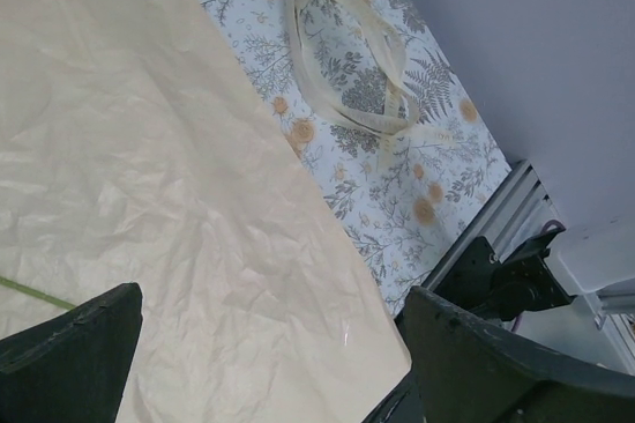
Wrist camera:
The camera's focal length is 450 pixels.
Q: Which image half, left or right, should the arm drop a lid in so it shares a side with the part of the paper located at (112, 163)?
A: left
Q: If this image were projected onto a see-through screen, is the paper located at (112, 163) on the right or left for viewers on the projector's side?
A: left
